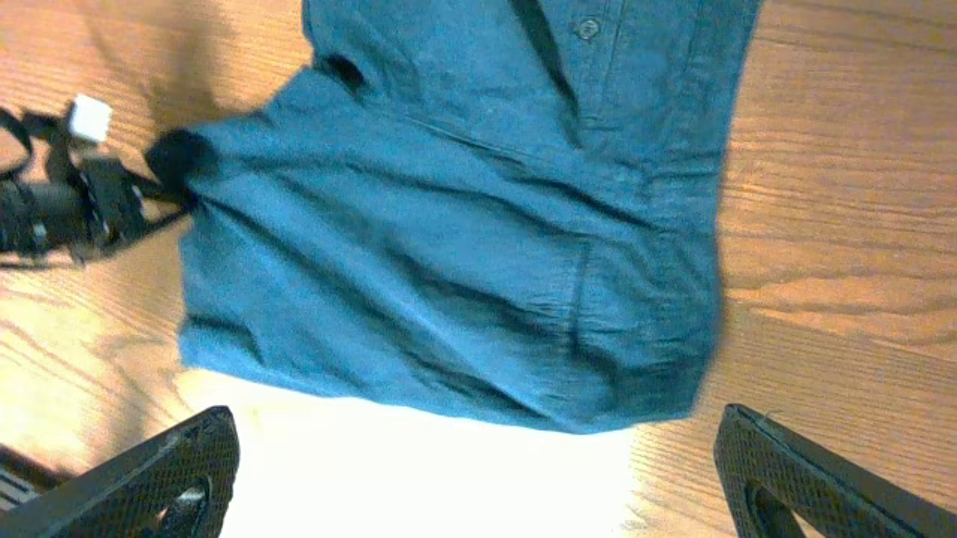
| forward gap from fingertips along the gripper's pointing direction to the navy fabric @ (x=450, y=260) (inches) | 12.0 |
| lateral correction for the navy fabric @ (x=450, y=260) | left |
